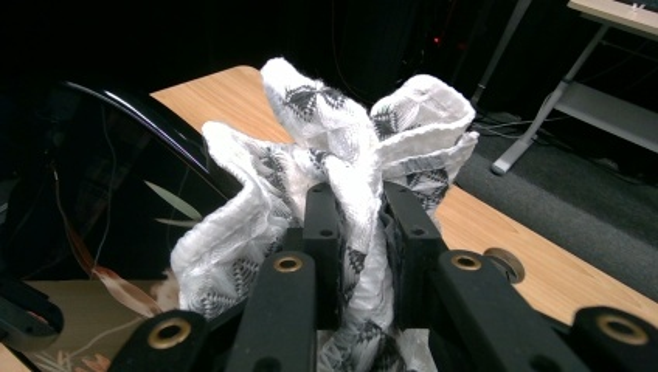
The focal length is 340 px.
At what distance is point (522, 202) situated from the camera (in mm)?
1454

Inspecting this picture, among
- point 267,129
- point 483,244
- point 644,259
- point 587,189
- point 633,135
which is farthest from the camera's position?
point 587,189

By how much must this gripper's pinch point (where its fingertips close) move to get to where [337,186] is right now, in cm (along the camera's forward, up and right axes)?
(-2.2, 0.8, -0.6)

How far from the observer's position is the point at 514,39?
1.72m

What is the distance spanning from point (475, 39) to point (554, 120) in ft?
2.63

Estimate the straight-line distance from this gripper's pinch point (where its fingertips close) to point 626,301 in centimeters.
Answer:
44.1

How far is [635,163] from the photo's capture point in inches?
66.76

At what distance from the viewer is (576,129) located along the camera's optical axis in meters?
1.77

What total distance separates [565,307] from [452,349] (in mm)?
390

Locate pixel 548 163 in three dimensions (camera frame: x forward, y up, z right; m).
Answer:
(1.700, 0.119, 1.124)

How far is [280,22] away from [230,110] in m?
1.12

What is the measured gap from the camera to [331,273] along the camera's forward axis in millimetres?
75

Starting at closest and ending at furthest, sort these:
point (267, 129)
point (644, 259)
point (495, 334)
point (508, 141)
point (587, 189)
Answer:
point (495, 334) < point (267, 129) < point (644, 259) < point (587, 189) < point (508, 141)

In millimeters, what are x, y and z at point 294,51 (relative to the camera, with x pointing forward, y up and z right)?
(1521, 612, -151)

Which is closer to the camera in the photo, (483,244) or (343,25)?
(483,244)

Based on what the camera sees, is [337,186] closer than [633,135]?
Yes

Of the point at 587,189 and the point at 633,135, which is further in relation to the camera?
the point at 587,189

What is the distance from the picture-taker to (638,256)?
1.32m

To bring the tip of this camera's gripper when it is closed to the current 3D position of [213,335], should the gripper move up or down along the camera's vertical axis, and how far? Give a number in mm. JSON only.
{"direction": "down", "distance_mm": 19}

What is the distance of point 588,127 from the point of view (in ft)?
5.72

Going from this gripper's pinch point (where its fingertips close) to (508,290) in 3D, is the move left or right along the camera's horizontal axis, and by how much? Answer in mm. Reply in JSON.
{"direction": "right", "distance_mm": 24}

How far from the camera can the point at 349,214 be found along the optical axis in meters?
0.09

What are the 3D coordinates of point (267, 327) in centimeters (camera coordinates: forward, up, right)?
(5.4, -2.3, -1.0)

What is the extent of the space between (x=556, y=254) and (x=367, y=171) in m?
0.43

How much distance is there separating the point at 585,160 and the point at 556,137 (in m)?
0.19

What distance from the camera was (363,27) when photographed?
143.3cm

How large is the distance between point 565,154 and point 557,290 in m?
1.76
